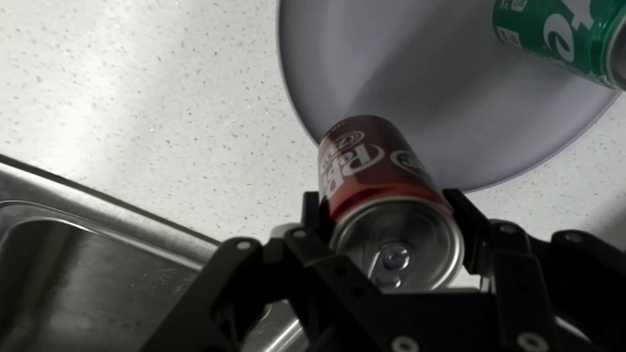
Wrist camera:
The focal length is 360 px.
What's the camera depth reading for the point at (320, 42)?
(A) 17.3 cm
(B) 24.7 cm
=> B
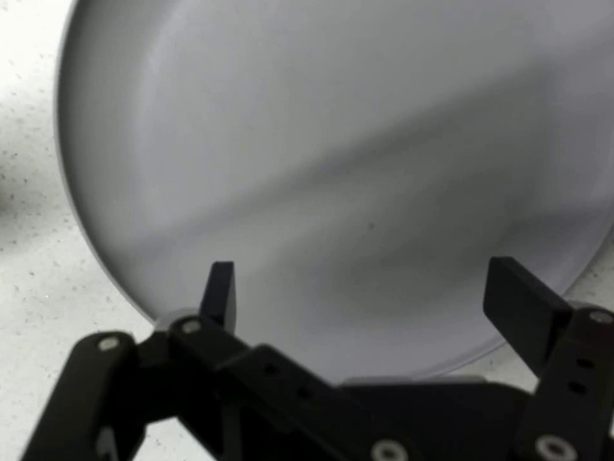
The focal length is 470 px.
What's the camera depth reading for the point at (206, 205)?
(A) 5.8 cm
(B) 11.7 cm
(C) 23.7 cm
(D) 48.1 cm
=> C
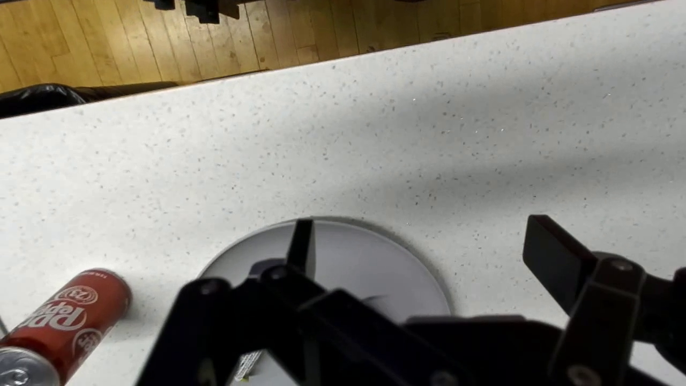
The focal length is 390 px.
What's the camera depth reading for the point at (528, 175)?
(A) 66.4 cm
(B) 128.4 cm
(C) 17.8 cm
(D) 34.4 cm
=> D
